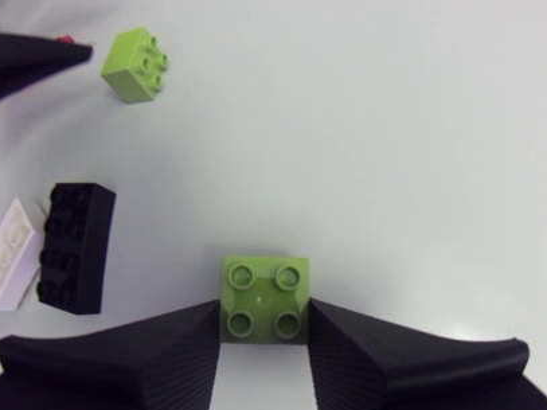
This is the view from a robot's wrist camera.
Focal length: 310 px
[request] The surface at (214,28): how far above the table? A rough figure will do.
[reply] 0in
